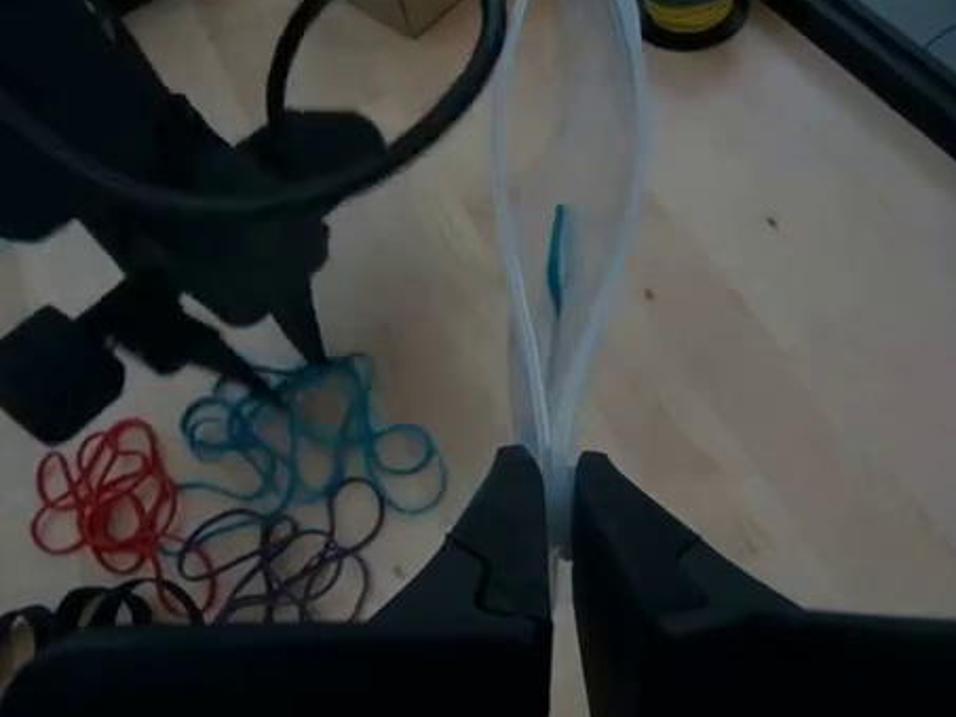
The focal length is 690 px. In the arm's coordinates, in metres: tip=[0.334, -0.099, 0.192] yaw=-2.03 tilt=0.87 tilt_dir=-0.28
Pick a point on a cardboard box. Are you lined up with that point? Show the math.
Cardboard box: at (414, 17)
Going straight down, the gripper lands at: (604, 634)
Error right in the picture ≈ -0.087 m
Error up in the picture ≈ 0.363 m
Picture right, in the arm's axes = (cos(yaw), sin(yaw)) = (cos(-2.03), sin(-2.03)) = (-0.443, -0.896)
Picture up, in the arm's axes = (-sin(yaw), cos(yaw)) = (0.896, -0.443)
Move = error right × picture right + error up × picture up = -0.087 × (-0.443, -0.896) + 0.363 × (0.896, -0.443) = (0.364, -0.083) m
Goal = tip + move = (0.334, -0.099) + (0.364, -0.083) = (0.698, -0.182) m
Length of the move = √(0.364² + (-0.083)²) = 0.373 m
Lined up (within 0.02 m)? 0.373 ≥ 0.02, so no
